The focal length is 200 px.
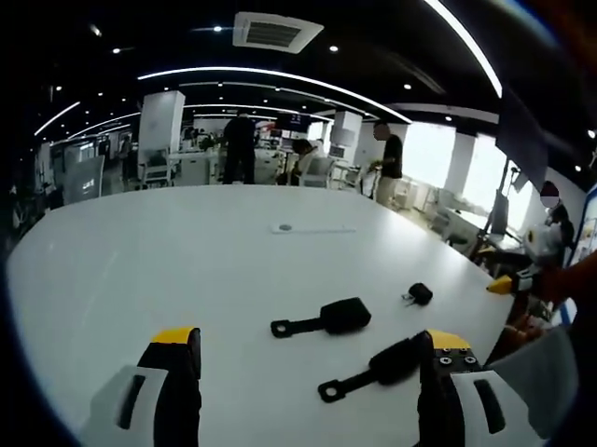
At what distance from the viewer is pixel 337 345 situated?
26.5 centimetres

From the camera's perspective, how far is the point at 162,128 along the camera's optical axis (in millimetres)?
2944

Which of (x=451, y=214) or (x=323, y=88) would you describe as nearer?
(x=451, y=214)

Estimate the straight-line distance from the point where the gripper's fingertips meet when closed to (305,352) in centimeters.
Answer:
16.8

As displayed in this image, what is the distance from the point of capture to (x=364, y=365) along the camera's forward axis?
23.4cm

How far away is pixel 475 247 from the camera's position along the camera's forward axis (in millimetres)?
884

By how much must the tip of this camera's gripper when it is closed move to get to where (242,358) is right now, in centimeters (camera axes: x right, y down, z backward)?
(-9.1, 10.3, -10.4)

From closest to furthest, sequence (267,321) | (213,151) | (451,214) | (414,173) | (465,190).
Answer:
(267,321)
(451,214)
(213,151)
(465,190)
(414,173)

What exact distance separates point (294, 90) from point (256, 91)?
3.919 feet

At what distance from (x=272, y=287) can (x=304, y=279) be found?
0.070 m

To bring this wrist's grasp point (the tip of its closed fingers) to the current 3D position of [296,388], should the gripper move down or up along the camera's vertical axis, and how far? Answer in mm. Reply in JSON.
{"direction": "down", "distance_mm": 129}

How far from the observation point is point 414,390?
0.625 ft

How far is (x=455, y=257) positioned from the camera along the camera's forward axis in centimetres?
63.3

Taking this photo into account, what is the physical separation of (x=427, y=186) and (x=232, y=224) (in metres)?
4.492

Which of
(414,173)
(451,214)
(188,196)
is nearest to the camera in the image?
(188,196)

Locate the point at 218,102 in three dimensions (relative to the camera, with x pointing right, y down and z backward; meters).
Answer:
(-2.644, -4.009, -4.405)

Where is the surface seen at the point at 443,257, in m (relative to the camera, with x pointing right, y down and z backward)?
(0.505, 0.073, -0.610)

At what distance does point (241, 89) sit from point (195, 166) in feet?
11.096

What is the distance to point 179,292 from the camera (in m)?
0.290

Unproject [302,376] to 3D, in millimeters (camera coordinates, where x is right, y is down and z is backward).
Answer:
(-7, 181, -211)

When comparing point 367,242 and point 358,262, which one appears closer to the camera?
point 358,262

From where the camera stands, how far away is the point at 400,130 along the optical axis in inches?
184.69

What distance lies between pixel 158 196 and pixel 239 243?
1.924 feet

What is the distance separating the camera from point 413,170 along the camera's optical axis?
4.513 meters

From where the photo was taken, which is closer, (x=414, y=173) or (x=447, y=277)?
(x=447, y=277)

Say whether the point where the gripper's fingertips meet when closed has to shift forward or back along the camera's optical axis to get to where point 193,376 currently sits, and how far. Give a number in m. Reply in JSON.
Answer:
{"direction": "back", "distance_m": 0.058}

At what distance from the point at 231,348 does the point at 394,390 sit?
0.771 feet
